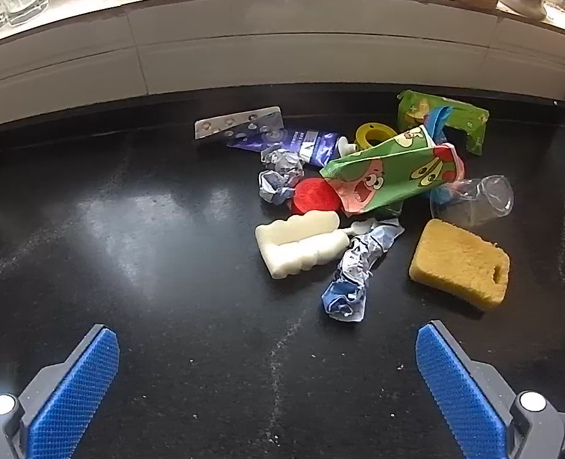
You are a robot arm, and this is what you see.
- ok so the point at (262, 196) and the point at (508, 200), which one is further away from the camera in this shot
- It would be the point at (262, 196).
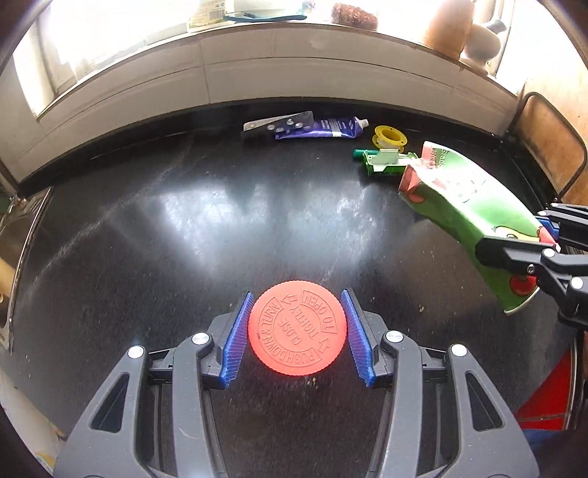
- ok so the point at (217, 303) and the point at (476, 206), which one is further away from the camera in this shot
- It would be the point at (217, 303).
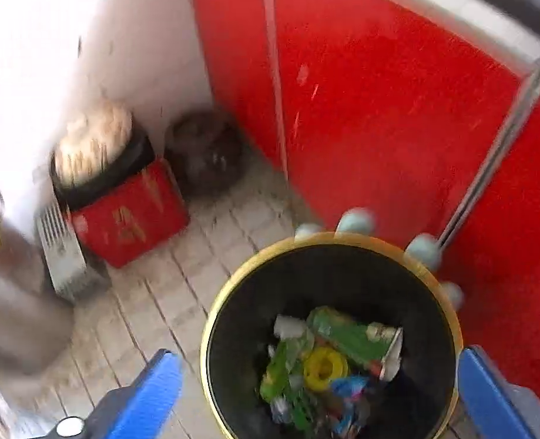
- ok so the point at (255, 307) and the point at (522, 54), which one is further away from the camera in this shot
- It would be the point at (255, 307).
